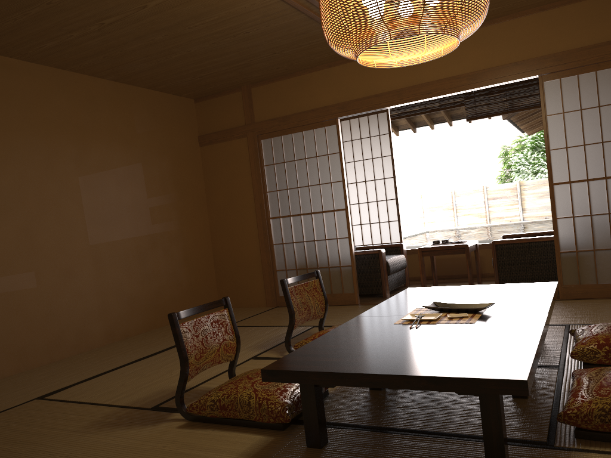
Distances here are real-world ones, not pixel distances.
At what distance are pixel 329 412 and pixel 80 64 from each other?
375 cm

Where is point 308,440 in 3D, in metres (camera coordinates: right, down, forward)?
(0.01, 0.82, 2.17)

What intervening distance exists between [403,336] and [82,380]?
8.01 ft

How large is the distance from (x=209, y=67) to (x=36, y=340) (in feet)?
9.50

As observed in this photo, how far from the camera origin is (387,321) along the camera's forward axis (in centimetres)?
276

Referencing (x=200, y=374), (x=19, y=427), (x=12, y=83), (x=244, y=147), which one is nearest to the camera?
(x=19, y=427)

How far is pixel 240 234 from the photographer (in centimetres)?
611

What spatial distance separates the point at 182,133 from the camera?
6019mm

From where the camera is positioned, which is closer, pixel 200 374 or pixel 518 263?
pixel 200 374

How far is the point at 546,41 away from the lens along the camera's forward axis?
4464 mm

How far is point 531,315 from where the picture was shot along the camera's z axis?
2532 millimetres

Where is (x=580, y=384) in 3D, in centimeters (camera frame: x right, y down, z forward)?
(112, 59, 214)

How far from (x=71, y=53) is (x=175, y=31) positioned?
0.93 metres

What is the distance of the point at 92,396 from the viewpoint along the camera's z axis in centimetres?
325

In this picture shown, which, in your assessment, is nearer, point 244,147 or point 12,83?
point 12,83

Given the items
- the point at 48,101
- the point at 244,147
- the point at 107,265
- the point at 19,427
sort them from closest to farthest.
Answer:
1. the point at 19,427
2. the point at 48,101
3. the point at 107,265
4. the point at 244,147

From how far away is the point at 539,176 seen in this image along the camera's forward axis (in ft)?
50.0

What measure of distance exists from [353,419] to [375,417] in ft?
0.32

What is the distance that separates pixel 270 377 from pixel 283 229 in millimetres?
7547

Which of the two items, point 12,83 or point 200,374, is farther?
point 12,83

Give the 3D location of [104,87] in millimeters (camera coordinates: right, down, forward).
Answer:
(-1931, -1459, 5087)

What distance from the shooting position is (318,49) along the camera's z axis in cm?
494

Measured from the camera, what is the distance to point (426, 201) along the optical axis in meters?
12.9
